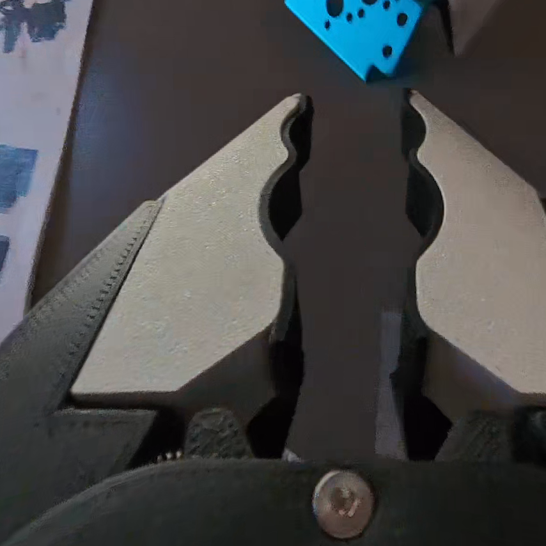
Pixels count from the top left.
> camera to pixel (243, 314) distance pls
~0.079 metres.
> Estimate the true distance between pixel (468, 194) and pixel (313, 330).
~0.095 metres.
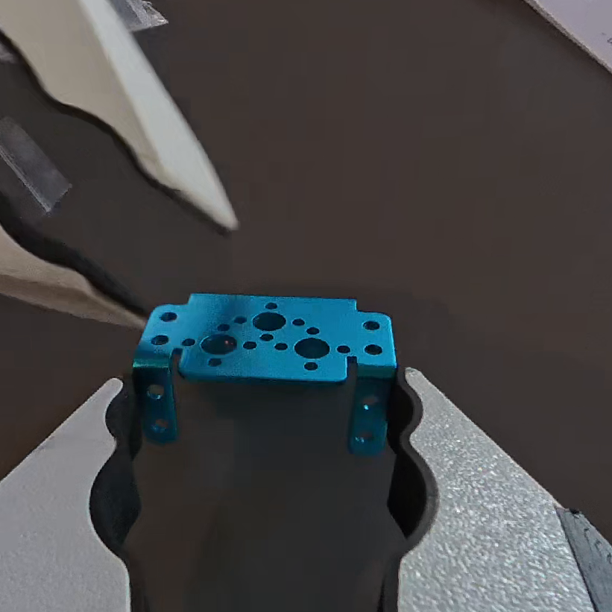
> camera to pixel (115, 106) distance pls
~0.135 metres.
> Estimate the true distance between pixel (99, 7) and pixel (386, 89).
~0.113 metres.
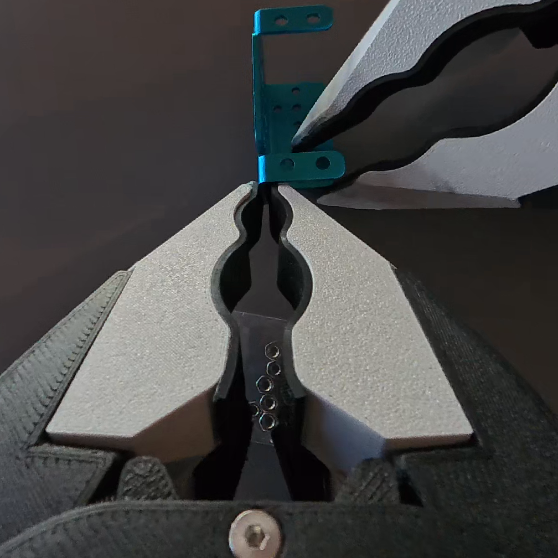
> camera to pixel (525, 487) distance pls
~0.063 metres.
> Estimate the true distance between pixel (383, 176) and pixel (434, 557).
~0.099 metres.
